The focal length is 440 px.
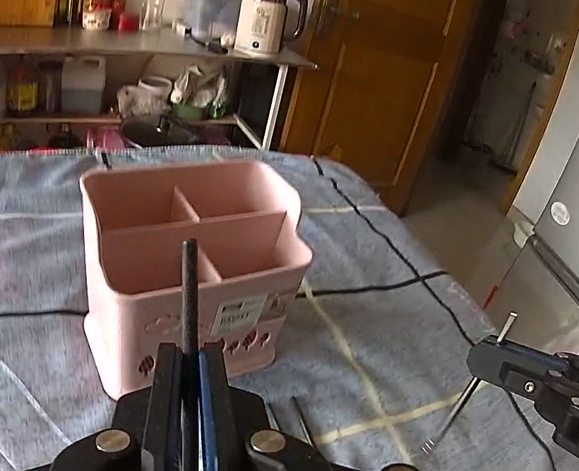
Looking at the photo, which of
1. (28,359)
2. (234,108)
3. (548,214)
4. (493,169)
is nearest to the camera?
(28,359)

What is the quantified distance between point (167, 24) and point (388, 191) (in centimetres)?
122.9

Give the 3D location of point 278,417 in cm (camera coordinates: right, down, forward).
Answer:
(-0.4, 14.0, 31.5)

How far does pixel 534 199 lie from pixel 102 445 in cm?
308.4

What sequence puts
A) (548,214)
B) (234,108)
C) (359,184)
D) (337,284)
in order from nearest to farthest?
(337,284), (359,184), (548,214), (234,108)

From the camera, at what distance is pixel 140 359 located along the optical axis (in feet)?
0.891

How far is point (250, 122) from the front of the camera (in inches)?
64.58

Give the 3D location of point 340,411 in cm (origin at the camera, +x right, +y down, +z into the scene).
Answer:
(4.7, 14.2, 33.5)

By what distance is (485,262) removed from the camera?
219.0 centimetres

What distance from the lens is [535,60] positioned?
10.654 feet

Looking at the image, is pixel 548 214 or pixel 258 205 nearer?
pixel 258 205

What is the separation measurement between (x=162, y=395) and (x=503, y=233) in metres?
2.866

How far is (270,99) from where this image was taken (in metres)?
1.446

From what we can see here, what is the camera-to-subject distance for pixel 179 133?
4.603ft

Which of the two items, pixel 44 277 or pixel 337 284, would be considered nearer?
pixel 44 277

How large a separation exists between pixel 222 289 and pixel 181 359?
15.9cm

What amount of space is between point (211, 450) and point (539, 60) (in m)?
4.275

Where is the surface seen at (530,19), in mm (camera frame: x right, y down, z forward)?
(2198, -1808, 3002)

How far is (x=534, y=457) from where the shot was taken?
33.7 centimetres

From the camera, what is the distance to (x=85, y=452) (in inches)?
2.62

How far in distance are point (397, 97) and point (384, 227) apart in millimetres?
1306

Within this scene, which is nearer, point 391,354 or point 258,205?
point 258,205

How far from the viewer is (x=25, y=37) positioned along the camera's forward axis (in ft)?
3.407
